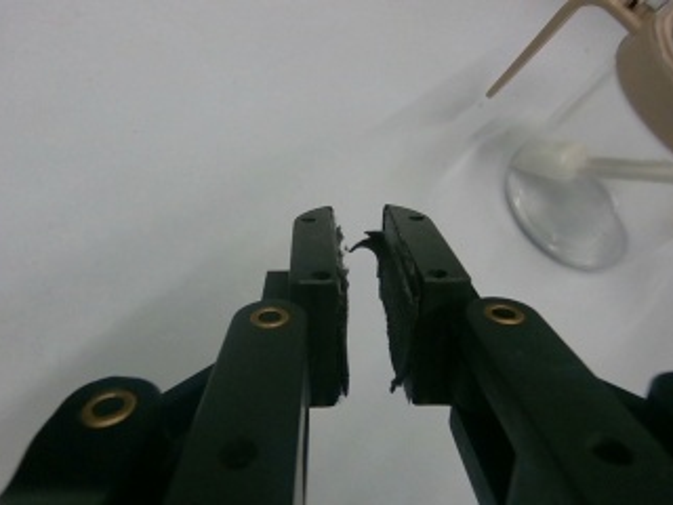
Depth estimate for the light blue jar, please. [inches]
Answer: not in this picture
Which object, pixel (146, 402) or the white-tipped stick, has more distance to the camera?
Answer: the white-tipped stick
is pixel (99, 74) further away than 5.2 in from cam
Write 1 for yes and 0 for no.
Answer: 1
